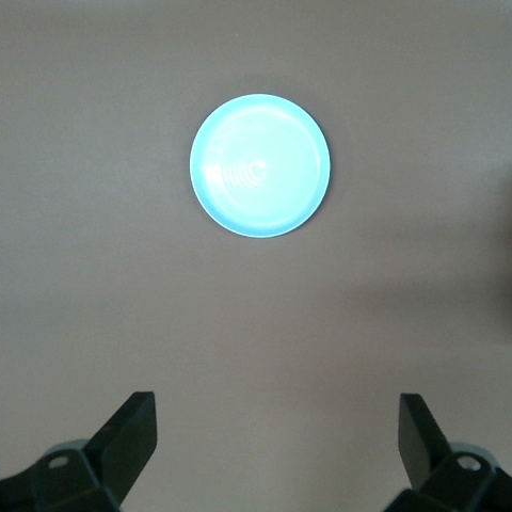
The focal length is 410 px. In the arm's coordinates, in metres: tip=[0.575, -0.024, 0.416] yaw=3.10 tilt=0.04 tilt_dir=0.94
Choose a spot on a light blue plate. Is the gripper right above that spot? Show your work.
Light blue plate: pixel (260, 159)
Going straight down, the gripper lands at: (302, 269)
Gap right in the picture ≈ -0.052 m
Gap up in the picture ≈ 0.152 m
Picture right, in the arm's axes = (cos(yaw), sin(yaw)) = (cos(3.10), sin(3.10)) = (-0.999, 0.042)
Picture up, in the arm's axes = (-sin(yaw), cos(yaw)) = (-0.042, -0.999)
Move = gap right × picture right + gap up × picture up = -0.052 × (-0.999, 0.042) + 0.152 × (-0.042, -0.999) = (0.046, -0.154) m
Goal = tip + move = (0.575, -0.024) + (0.046, -0.154) = (0.621, -0.178) m
Distance to move = √(0.046² + (-0.154)²) = 0.161 m
Lined up (within 0.02 m)? 0.161 ≥ 0.02, so no
